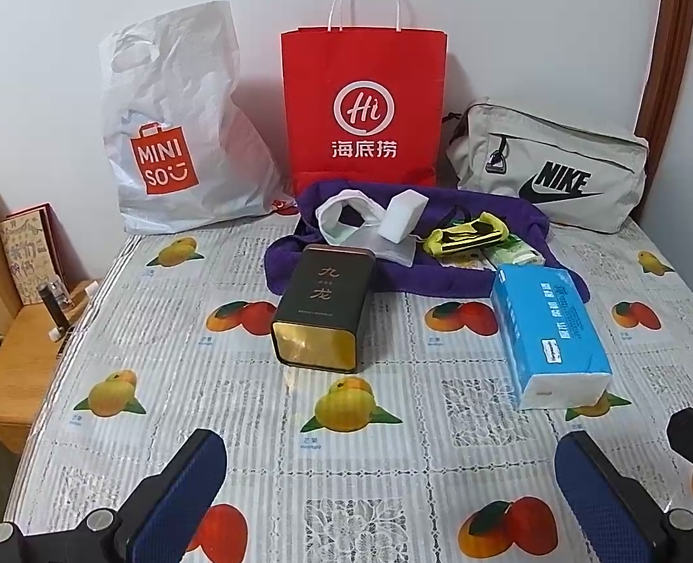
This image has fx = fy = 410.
The camera is separated from the tissue pack seen at (552, 336) by 332 mm.
The photo places the surface at (234, 331) at a depth of 426 mm.
In camera coordinates, the tin seen at (322, 306) has a depth of 363 mm.
The estimated depth of the surface at (520, 185) from the camera is 576 mm.
Relative to the camera, the surface at (537, 423) sits at a depth of 324 mm.
